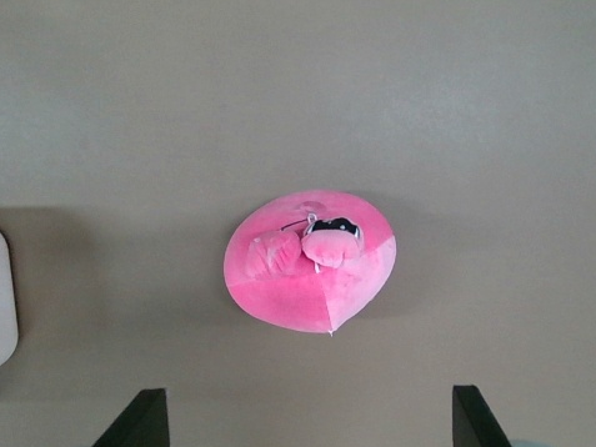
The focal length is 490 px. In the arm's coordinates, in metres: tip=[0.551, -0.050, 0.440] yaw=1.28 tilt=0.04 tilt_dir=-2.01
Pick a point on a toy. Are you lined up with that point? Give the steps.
Toy: pixel (310, 256)
Where the gripper would land: (339, 254)
Gap right in the image: about -0.027 m
Gap up in the image: about -0.003 m
Image right, in the arm's axes = (cos(yaw), sin(yaw)) = (cos(1.28), sin(1.28)) = (0.287, 0.958)
Image up, in the arm's axes = (-sin(yaw), cos(yaw)) = (-0.958, 0.287)
Move = gap right * image right + gap up * image up = -0.027 * (0.287, 0.958) + (-0.003) * (-0.958, 0.287) = (-0.005, -0.027) m
New position = tip + move = (0.551, -0.050) + (-0.005, -0.027) = (0.546, -0.077) m
Length of the move = sqrt((-0.005)^2 + (-0.027)^2) = 0.027 m
Lined up (within 0.02 m)? 0.027 >= 0.02, so no
